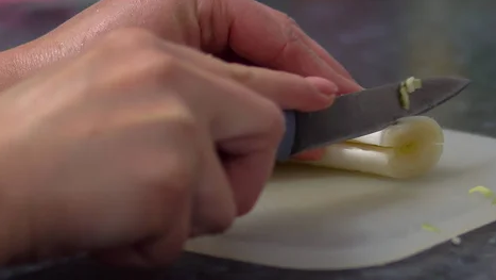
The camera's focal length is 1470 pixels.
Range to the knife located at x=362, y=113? Maybe 704 millimeters.
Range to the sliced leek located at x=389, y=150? Maybe 745 millimeters.
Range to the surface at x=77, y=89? Maybe 585 millimeters.
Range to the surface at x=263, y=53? Maybe 780 millimeters.
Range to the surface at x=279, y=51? Maybe 772 millimeters.
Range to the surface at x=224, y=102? Maybe 602 millimeters.
